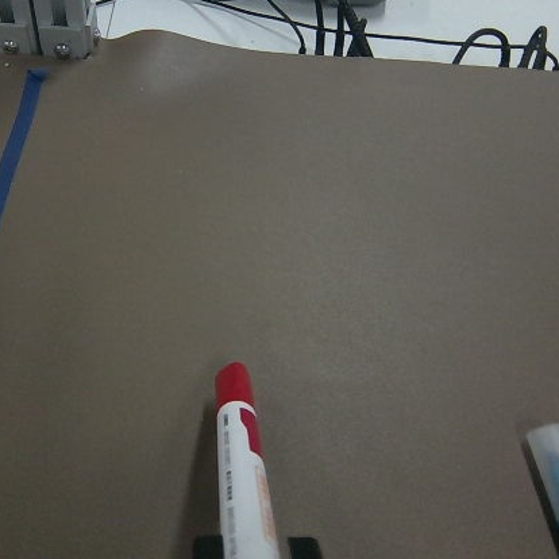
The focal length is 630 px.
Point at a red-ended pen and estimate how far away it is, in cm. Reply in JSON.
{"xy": [243, 488], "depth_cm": 18.5}
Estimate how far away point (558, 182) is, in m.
0.368
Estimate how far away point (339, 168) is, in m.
0.364
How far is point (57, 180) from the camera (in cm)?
34.6
